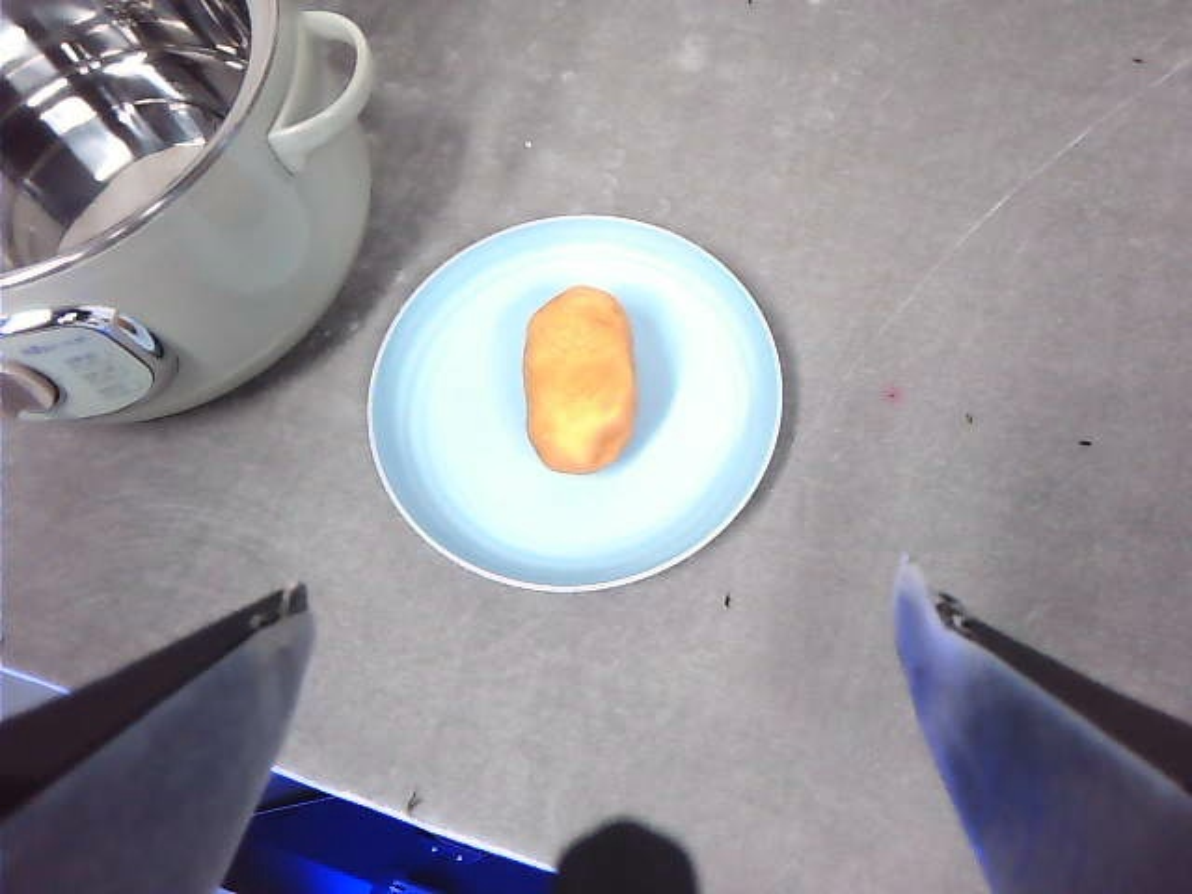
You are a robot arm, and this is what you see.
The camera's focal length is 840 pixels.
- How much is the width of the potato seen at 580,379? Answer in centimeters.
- 5.1 centimeters
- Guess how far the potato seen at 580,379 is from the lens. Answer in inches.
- 14.5 inches
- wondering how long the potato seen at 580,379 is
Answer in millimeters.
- 88 millimeters
